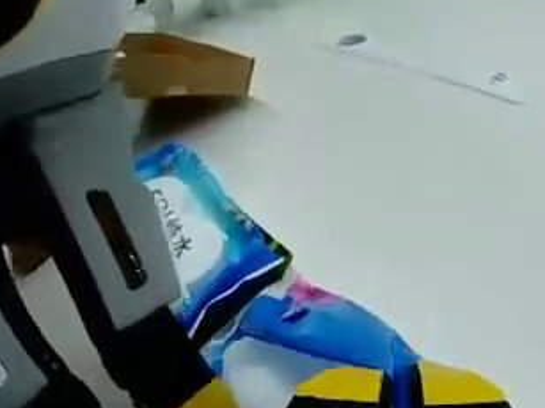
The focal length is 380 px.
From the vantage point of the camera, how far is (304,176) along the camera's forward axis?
282 mm

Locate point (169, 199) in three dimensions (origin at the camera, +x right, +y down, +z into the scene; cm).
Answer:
(-7.2, -0.2, 25.3)

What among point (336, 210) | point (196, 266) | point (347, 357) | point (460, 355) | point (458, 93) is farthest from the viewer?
point (458, 93)

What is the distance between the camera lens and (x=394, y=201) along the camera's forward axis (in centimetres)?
23.7

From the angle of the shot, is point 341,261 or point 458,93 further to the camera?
point 458,93

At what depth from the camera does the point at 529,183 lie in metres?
0.209

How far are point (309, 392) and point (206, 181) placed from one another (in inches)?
7.39

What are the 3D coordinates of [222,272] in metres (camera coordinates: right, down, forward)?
(-0.026, 0.034, 0.188)

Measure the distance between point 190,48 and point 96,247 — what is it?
0.467m

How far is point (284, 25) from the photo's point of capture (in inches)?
22.89

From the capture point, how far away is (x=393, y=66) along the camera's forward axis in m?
0.378

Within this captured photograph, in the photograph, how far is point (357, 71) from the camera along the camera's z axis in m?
0.386

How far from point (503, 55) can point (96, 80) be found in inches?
16.55

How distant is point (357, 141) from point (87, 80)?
243mm

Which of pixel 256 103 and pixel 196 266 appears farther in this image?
pixel 256 103

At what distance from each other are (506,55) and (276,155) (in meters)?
0.288

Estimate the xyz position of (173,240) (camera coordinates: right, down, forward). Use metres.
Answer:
(-0.061, 0.022, 0.222)

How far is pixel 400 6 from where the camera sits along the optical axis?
0.544m

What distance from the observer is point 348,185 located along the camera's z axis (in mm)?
262

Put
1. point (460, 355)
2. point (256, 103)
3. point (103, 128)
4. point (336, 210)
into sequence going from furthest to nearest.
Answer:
1. point (256, 103)
2. point (336, 210)
3. point (460, 355)
4. point (103, 128)

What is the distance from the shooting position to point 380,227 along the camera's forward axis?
0.739 feet

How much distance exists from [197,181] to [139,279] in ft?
0.565

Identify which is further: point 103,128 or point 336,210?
point 336,210
